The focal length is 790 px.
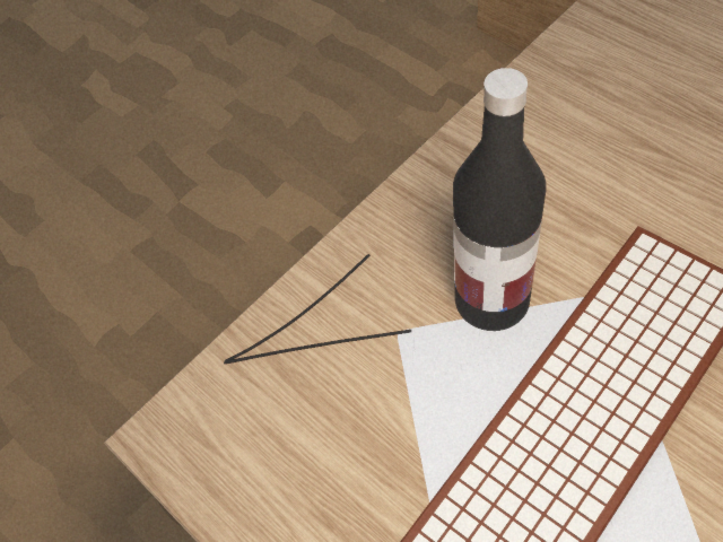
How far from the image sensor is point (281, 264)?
5.221ft

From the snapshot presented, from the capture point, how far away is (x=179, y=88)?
1.895 m

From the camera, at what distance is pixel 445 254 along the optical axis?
2.760 ft

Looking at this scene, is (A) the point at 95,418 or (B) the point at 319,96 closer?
(A) the point at 95,418

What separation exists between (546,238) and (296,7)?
1379 millimetres

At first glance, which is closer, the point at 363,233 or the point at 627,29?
the point at 363,233

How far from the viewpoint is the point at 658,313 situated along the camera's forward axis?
762 mm

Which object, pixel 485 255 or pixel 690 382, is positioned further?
pixel 690 382

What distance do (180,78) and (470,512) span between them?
4.937 ft

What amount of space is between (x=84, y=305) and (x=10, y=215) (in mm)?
324

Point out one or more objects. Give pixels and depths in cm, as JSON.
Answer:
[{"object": "keyboard", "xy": [589, 405], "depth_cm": 71.7}, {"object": "bottle", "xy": [497, 211], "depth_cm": 62.5}]

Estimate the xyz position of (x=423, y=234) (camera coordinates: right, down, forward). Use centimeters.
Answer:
(6.7, -4.0, 85.8)

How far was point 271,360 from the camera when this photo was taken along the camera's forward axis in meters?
0.796

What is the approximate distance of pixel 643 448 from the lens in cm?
69.4

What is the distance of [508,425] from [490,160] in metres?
0.253

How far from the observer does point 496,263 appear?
0.682m

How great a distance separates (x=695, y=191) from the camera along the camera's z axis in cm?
85.0

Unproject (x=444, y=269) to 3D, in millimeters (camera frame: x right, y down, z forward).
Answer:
(87, -2, 832)
